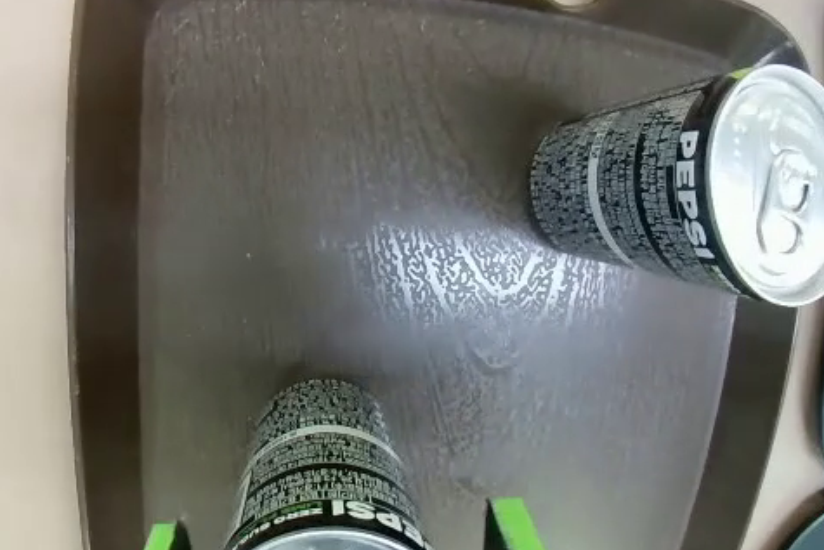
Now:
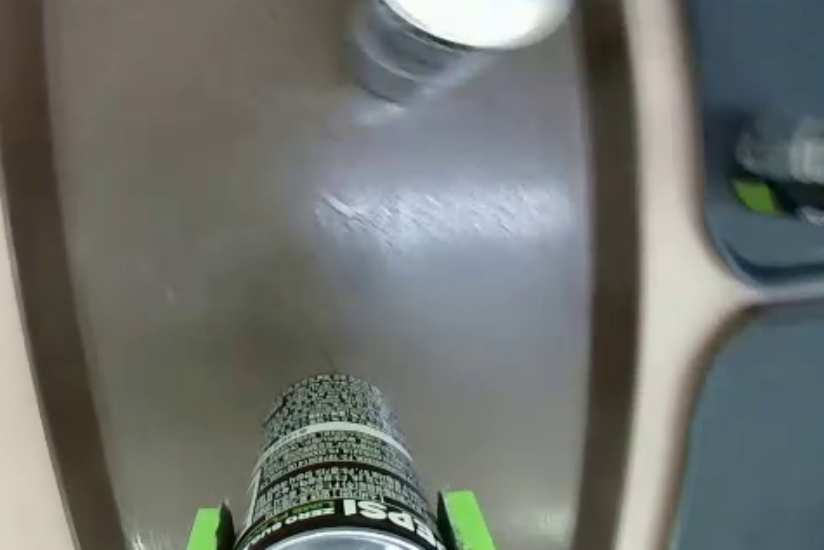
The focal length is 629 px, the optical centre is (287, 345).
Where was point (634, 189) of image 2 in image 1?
[779, 392]
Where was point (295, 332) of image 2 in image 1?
hidden
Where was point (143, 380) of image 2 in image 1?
[206, 532]
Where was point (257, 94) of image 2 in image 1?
[410, 220]
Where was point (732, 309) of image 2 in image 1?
[817, 499]
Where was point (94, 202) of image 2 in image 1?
[178, 318]
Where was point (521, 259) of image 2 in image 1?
[651, 448]
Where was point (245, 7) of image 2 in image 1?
[413, 103]
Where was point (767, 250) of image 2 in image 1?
out of view
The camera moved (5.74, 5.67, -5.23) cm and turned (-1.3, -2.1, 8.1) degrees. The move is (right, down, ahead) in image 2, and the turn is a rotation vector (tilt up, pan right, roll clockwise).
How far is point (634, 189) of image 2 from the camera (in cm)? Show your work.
Match in image 1: (779, 392)
Lens distortion: too large to triangulate
Estimated depth ≈ 25.3 cm
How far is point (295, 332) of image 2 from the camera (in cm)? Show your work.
Match in image 1: hidden, so can't triangulate
Estimated depth ≈ 29.4 cm
